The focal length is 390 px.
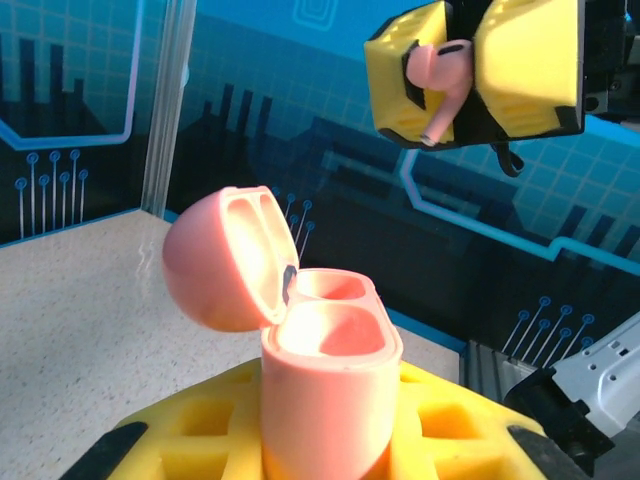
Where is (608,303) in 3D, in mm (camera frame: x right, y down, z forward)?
(479, 106, 639)

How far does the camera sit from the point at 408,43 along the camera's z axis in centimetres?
12.8

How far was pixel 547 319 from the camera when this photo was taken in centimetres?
67.7

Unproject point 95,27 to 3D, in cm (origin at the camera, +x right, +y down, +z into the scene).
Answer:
(-35.7, -33.7, 61.2)

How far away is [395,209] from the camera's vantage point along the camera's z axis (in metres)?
0.716

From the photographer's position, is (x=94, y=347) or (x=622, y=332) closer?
(x=622, y=332)

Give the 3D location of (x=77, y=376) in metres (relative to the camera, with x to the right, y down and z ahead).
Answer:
(-0.264, 0.149, 0.419)

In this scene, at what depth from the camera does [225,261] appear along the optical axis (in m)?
0.047

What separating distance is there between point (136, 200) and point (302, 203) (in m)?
0.376

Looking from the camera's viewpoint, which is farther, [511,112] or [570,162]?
[570,162]

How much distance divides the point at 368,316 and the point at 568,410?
401 mm

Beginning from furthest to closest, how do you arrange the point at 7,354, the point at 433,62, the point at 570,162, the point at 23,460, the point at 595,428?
the point at 570,162 → the point at 7,354 → the point at 595,428 → the point at 23,460 → the point at 433,62

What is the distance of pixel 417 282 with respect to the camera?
2.426 ft

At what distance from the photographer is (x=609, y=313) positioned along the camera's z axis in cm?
64.2

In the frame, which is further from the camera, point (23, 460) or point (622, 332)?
point (622, 332)

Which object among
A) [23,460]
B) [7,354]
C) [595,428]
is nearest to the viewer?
[23,460]

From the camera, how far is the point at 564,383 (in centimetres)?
38.0

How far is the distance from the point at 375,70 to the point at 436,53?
0.096 feet

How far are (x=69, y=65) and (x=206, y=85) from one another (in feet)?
0.790

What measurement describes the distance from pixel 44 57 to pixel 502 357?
0.890m

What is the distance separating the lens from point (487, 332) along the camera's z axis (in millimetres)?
719

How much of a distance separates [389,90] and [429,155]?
1.852 ft

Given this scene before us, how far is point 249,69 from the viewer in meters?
0.734
